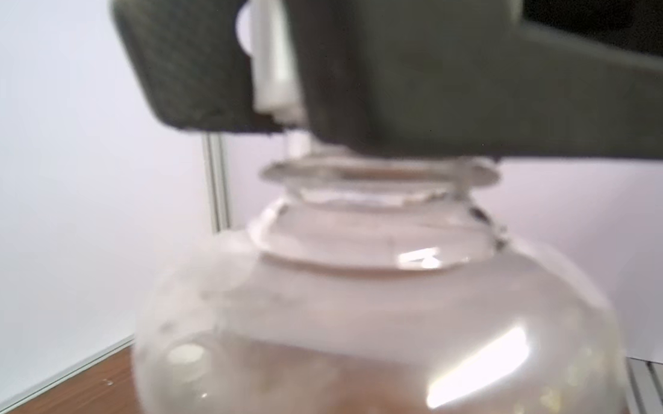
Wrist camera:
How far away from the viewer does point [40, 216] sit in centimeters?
53.4cm
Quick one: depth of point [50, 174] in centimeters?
54.2cm
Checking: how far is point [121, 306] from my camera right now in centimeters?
63.3cm
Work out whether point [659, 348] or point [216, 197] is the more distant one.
point [216, 197]
